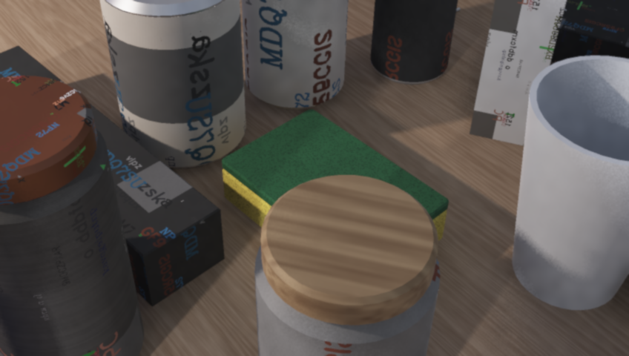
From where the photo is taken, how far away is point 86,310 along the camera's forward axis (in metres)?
0.324

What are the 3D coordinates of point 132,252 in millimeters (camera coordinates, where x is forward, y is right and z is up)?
(385, -86, -35)

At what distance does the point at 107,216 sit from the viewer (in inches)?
12.29

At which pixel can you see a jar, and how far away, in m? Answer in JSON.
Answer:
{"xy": [346, 271], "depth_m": 0.283}

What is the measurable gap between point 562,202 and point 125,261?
7.50 inches

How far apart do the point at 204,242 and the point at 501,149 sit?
0.198 meters

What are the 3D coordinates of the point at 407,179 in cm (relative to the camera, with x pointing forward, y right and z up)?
(43.1, 4.9, -0.1)

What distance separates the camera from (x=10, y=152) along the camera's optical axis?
0.278 metres

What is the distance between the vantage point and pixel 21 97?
300 millimetres

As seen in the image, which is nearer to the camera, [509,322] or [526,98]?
[509,322]

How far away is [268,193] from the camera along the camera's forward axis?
422mm

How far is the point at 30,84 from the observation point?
306mm

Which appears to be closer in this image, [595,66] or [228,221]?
[595,66]

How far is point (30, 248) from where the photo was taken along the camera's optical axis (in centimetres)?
29.0

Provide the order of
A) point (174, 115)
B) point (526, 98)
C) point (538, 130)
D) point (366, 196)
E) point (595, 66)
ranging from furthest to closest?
1. point (526, 98)
2. point (174, 115)
3. point (595, 66)
4. point (538, 130)
5. point (366, 196)

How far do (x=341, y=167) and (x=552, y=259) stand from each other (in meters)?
0.120

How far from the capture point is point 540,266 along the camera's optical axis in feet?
1.295
